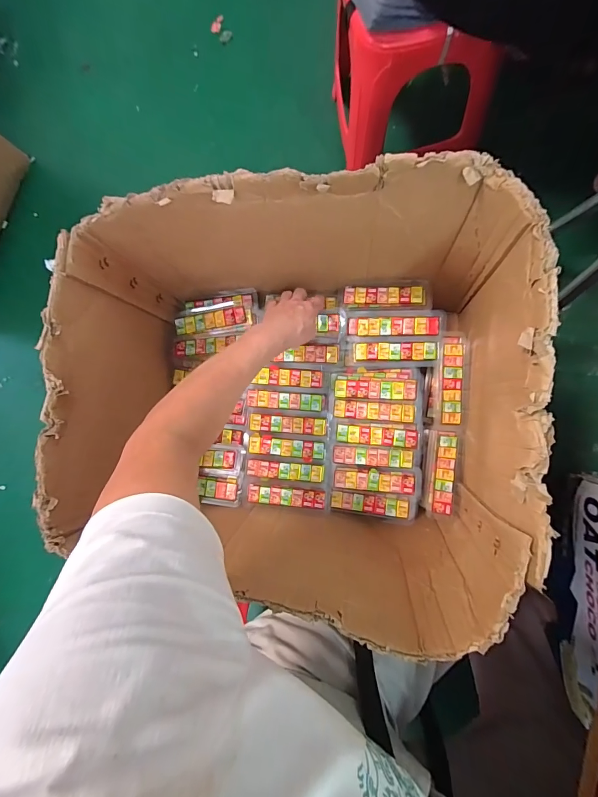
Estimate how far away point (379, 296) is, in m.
0.550
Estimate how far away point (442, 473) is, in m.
0.537
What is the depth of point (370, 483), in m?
0.538
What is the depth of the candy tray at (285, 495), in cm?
56.1
